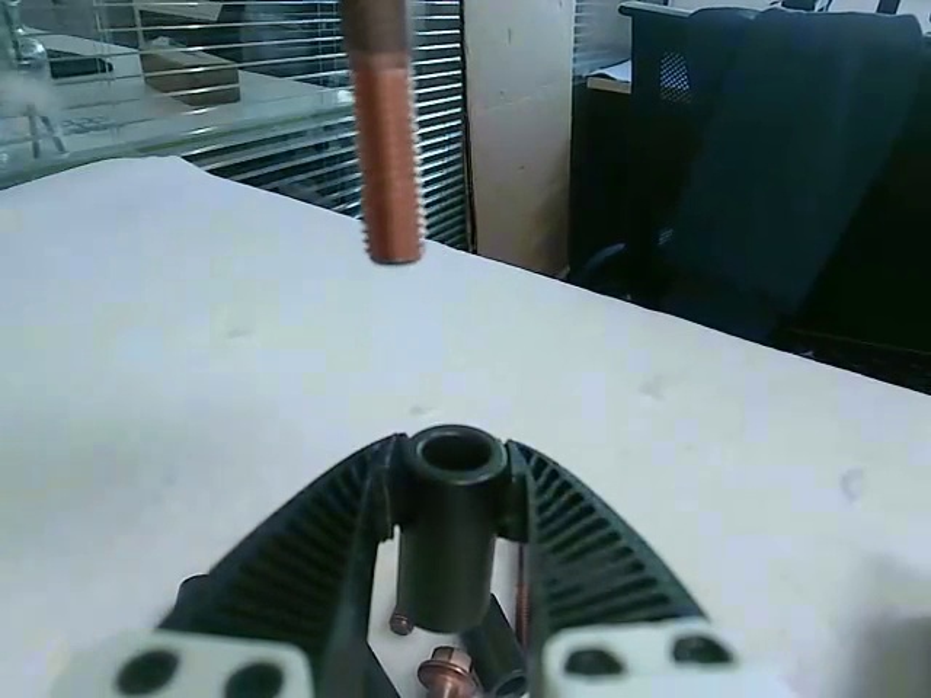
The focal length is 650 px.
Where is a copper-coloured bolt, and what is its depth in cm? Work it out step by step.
Position in the image: (444, 675)
Edges: (418, 671), (470, 671)
Span in the image = 470 - 418 = 52 px
True span ≈ 1.8 cm
Distance = focal length · true span / span in the image = 650 · 1.8 / 52 = 22.5 cm
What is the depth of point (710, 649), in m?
0.077
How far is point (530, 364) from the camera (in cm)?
39.3
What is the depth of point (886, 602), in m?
0.267
